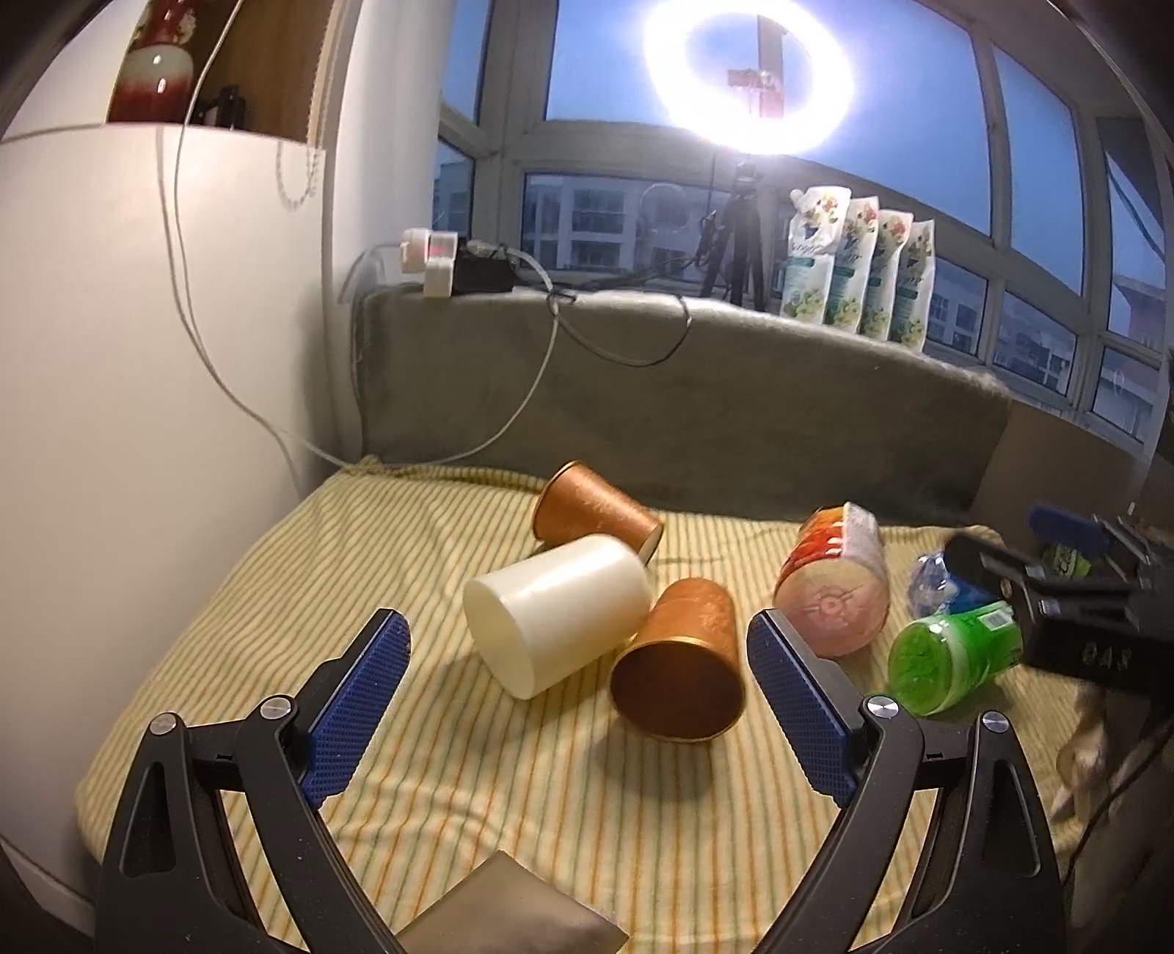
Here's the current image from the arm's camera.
Let's figure out how wide the white cup near (548,614) is. About 6.8 cm.
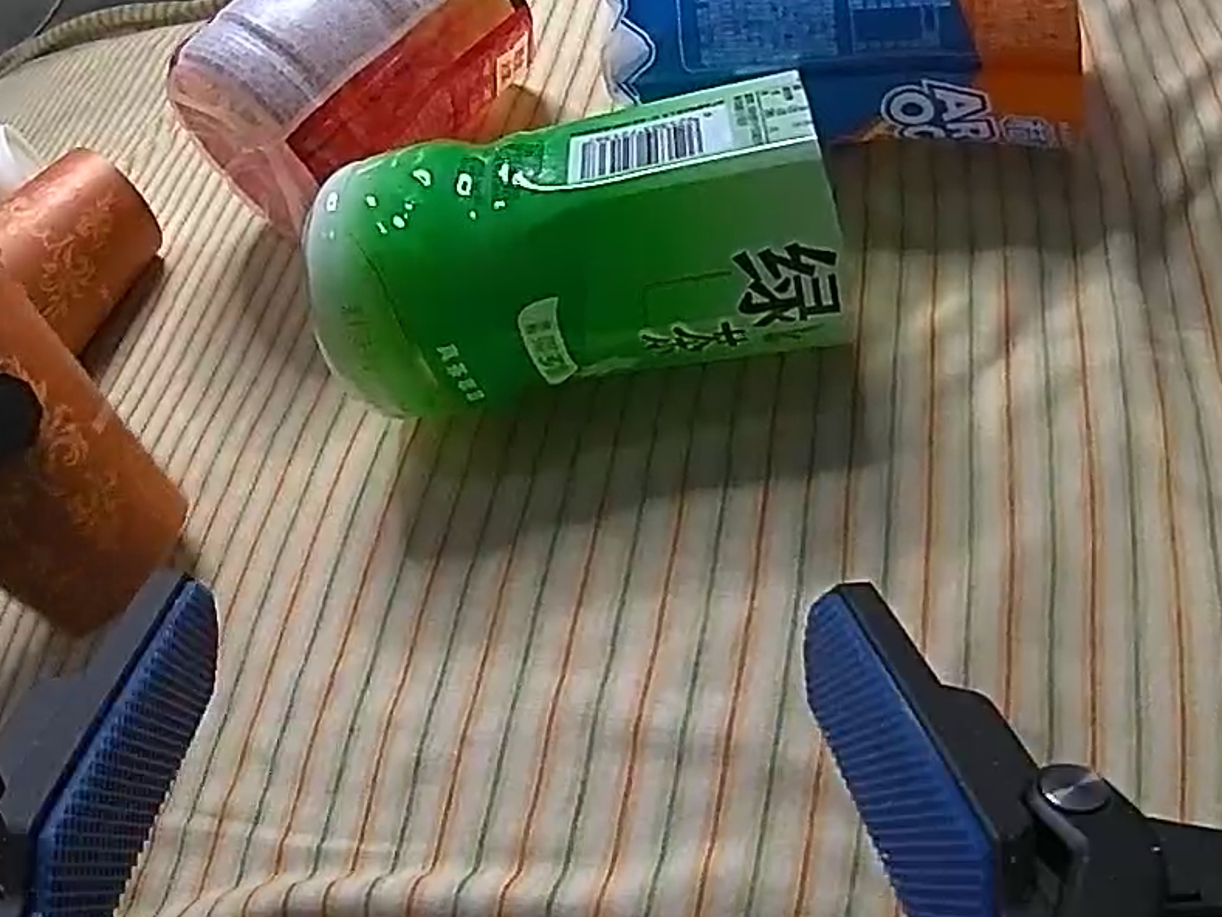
Let's figure out how wide the green bottle near (655,233) is. About 5.5 cm.
